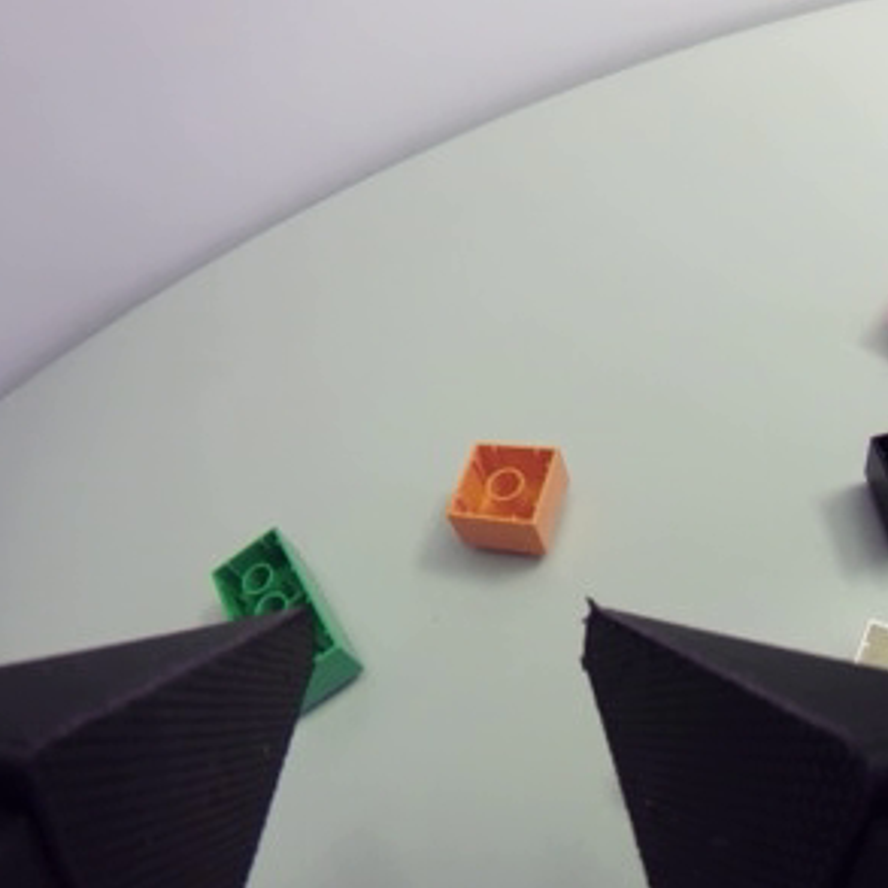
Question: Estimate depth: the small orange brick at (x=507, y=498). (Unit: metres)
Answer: 0.226m

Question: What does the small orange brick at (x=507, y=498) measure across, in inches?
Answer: 1.4in

